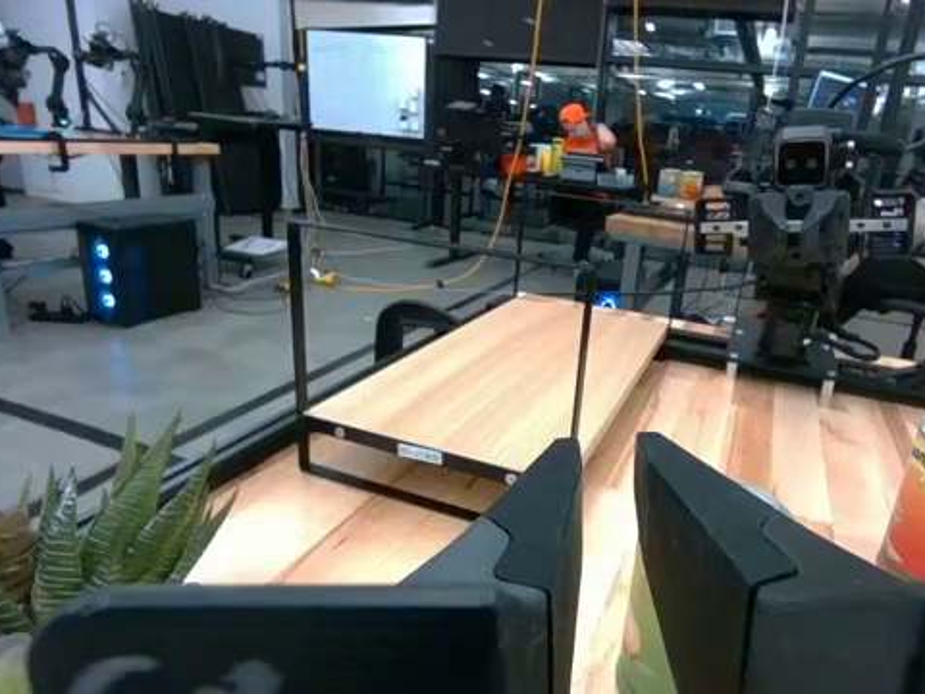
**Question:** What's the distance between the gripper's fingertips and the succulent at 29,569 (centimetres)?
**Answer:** ~21.4 cm

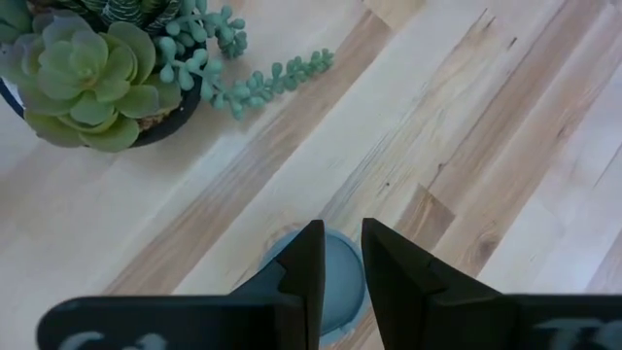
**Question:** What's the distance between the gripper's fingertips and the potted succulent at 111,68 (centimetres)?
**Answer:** ~13.1 cm

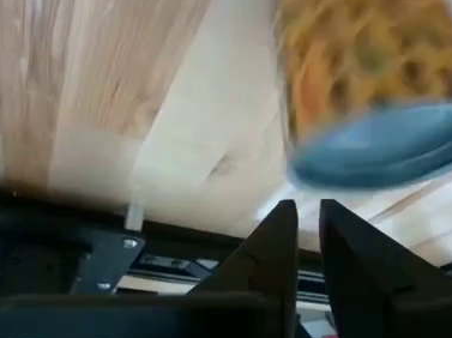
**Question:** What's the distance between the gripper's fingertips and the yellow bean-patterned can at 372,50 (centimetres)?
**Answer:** ~5.0 cm

